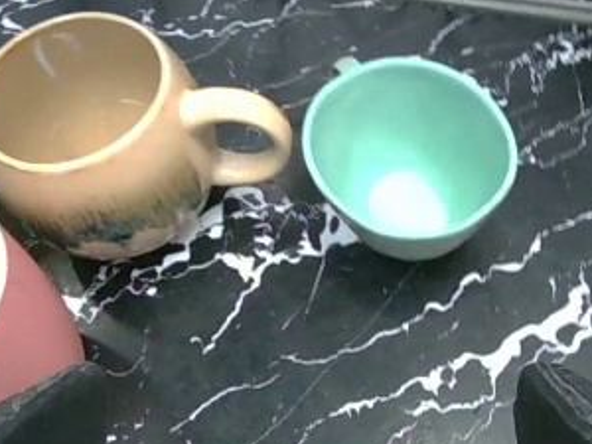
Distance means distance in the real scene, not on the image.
Prompt: Between the spot at pixel 30,267 and the spot at pixel 508,214, what's the distance? Answer in a sentence.
Response: The Euclidean distance from the spot at pixel 30,267 to the spot at pixel 508,214 measures 21.8cm.

Prompt: In terms of distance from the camera, by what margin does the spot at pixel 196,371 exceed the spot at pixel 0,439? Answer in a sentence.
Response: How much farther the spot at pixel 196,371 is than the spot at pixel 0,439 from the camera: 25.5cm.

Prompt: Give me the depth of the spot at pixel 218,429. Answer in a sentence.
Response: The depth of the spot at pixel 218,429 is 34.2cm.

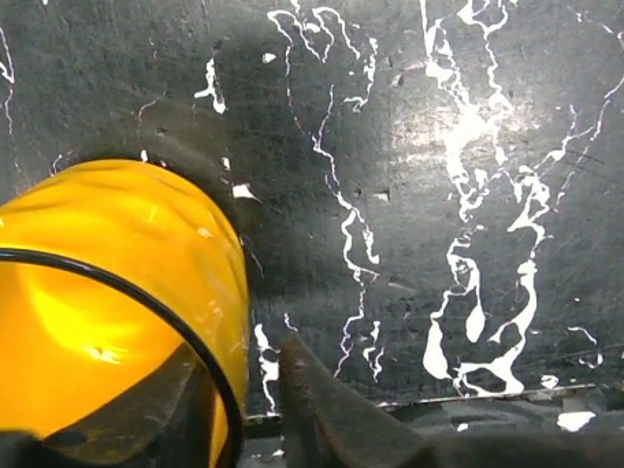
Prompt: Between the spot at pixel 568,63 and the yellow cup at 73,286, what's the distance? Answer in a sentence.
Response: The Euclidean distance from the spot at pixel 568,63 to the yellow cup at 73,286 measures 17.3cm.

Prompt: Give me the depth of the yellow cup at 73,286. Answer in a sentence.
Response: The depth of the yellow cup at 73,286 is 17.6cm.

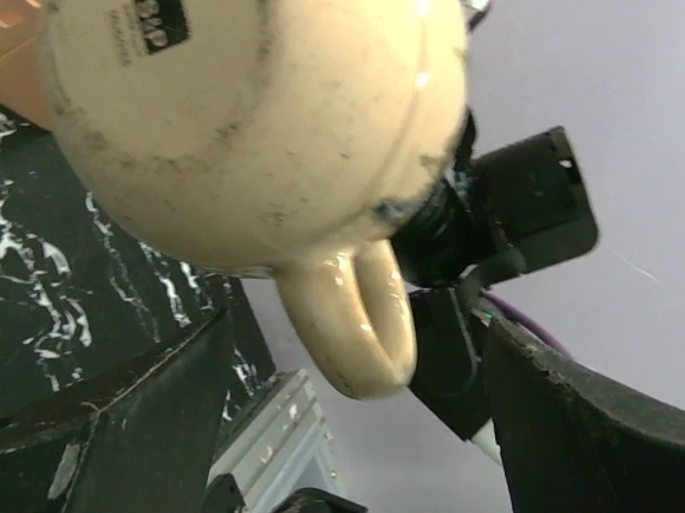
Prompt: Between the spot at pixel 386,97 and the handle at 351,326, what's the distance? Answer in a sentence.
Response: The Euclidean distance from the spot at pixel 386,97 to the handle at 351,326 measures 5.1cm.

Prompt: Give me the depth of the handle at 351,326. Answer in a sentence.
Response: The depth of the handle at 351,326 is 12.4cm.

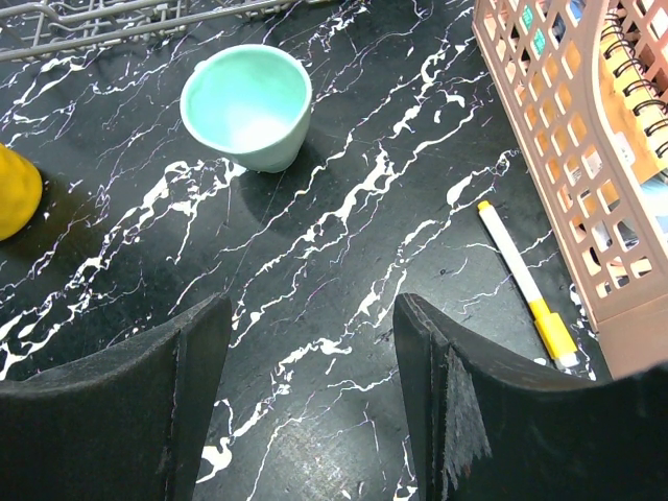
Prompt: Between the orange perforated organizer at 564,157 and the teal cup at 248,104, what's the distance? Answer in a sentence.
Response: The Euclidean distance from the orange perforated organizer at 564,157 to the teal cup at 248,104 measures 22.4cm.

Prompt: Give me the depth of the orange perforated organizer at 564,157. Answer in a sentence.
Response: The depth of the orange perforated organizer at 564,157 is 23.4cm.

